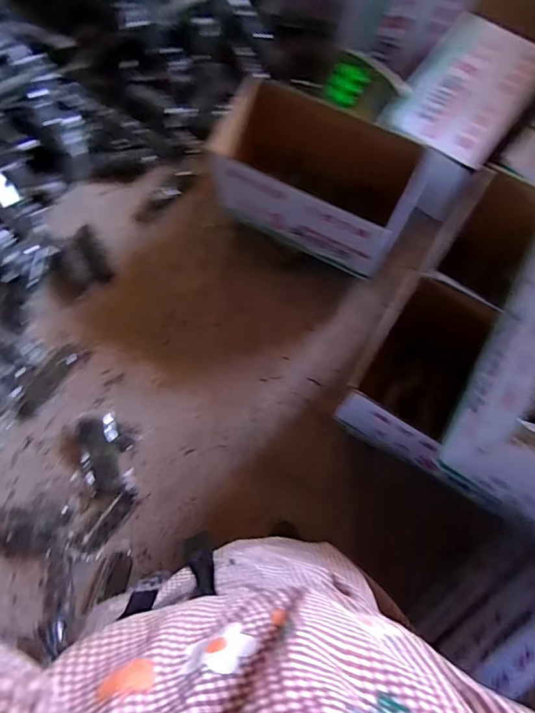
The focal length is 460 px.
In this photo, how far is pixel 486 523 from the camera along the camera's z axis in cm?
125.3

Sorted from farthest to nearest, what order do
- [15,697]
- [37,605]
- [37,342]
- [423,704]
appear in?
[37,342], [37,605], [423,704], [15,697]

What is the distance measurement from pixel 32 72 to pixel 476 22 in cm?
143.5

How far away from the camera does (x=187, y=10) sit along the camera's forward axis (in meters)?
1.52

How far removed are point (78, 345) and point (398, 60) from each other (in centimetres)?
130.2

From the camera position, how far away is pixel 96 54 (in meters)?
1.56

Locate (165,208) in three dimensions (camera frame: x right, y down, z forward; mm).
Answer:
(-352, -510, 1596)

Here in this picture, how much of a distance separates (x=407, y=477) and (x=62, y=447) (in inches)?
40.68

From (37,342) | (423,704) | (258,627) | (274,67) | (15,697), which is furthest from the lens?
(274,67)

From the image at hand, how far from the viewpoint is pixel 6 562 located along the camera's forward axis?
1.29 meters

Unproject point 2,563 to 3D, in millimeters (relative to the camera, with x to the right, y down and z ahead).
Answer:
(-736, 575, 1288)

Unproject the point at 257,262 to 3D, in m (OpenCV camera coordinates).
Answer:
(-0.033, -0.312, 1.542)

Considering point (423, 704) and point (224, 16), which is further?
point (224, 16)

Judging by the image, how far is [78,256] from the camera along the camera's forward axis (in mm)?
1536

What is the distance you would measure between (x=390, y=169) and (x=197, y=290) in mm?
701

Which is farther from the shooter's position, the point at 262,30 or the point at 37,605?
the point at 262,30

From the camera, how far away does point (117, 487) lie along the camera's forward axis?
1.34 metres

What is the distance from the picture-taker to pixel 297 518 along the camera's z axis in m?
1.35

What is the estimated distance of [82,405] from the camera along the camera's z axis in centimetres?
144.2

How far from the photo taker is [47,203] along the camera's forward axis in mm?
1570

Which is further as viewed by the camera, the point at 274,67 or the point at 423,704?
the point at 274,67

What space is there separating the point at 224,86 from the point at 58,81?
55.4cm

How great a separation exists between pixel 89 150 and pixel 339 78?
2.841 feet
